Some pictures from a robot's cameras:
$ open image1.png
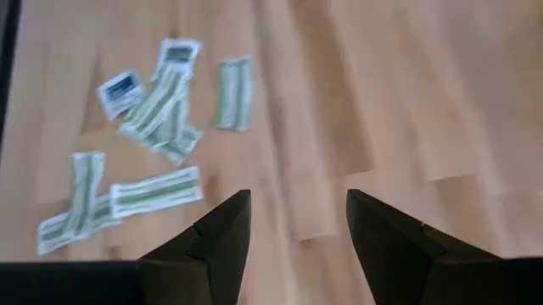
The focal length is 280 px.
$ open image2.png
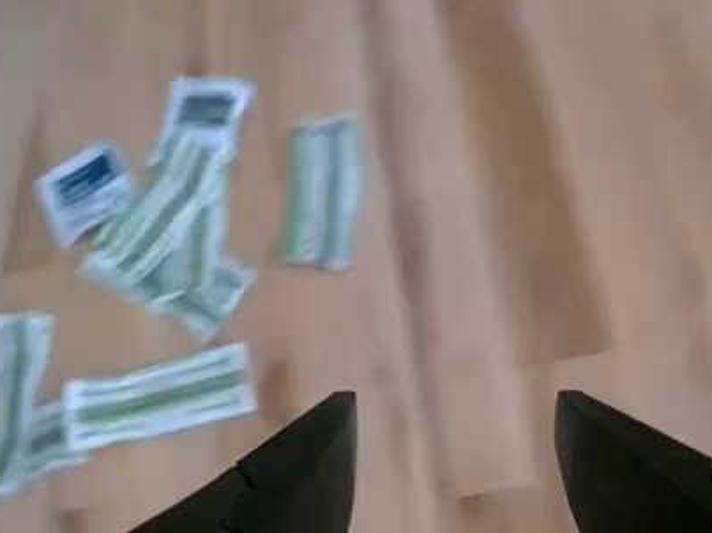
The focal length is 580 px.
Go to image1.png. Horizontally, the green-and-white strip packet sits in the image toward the left.
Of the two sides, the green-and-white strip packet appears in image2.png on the left.
